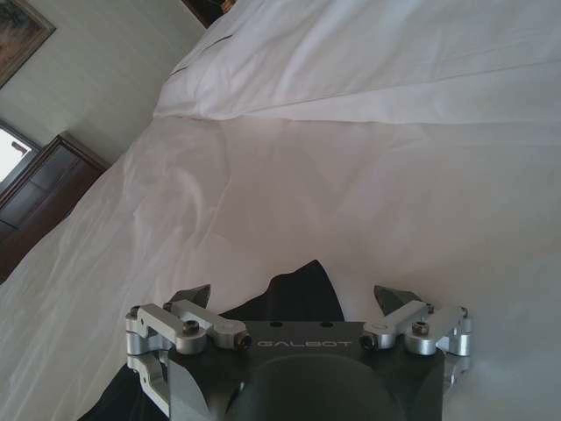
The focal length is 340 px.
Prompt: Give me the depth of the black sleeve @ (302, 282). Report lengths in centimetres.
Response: 23.8 cm

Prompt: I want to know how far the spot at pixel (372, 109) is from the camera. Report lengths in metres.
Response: 0.283 m

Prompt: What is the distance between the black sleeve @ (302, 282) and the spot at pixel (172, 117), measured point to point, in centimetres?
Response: 96.2 cm

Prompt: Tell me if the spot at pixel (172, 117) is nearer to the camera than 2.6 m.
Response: yes

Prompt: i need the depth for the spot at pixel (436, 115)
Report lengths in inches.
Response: 9.0 in

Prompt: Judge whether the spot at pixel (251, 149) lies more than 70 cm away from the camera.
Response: no

